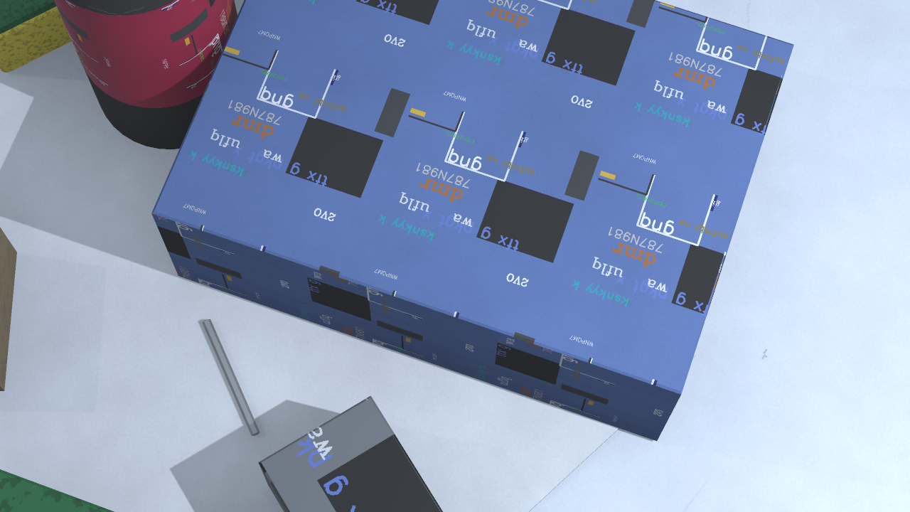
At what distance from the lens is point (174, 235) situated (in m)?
0.629

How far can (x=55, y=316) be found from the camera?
0.674 metres

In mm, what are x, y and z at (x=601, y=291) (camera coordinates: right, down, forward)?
(49, 12, 606)

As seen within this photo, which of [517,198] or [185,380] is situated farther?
[185,380]

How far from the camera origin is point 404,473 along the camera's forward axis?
0.616 m

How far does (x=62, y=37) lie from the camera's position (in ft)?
2.303

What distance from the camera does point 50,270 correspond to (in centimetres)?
68.0

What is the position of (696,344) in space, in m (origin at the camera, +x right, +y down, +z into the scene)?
(0.080, 0.029, 0.601)

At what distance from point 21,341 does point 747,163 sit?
27.4 centimetres

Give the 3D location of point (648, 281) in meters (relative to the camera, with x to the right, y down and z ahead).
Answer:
(0.065, 0.008, 0.608)

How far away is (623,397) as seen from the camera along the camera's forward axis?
62.2 cm

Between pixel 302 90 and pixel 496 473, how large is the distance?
0.509ft

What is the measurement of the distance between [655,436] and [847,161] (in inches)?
5.39

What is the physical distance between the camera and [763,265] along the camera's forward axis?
0.686 metres

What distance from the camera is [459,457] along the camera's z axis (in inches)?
25.93

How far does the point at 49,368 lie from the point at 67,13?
13.9cm

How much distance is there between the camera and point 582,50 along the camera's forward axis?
635 mm

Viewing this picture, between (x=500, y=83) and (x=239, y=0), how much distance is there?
140 millimetres

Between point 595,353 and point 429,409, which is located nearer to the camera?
point 595,353

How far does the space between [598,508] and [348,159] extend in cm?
15.7
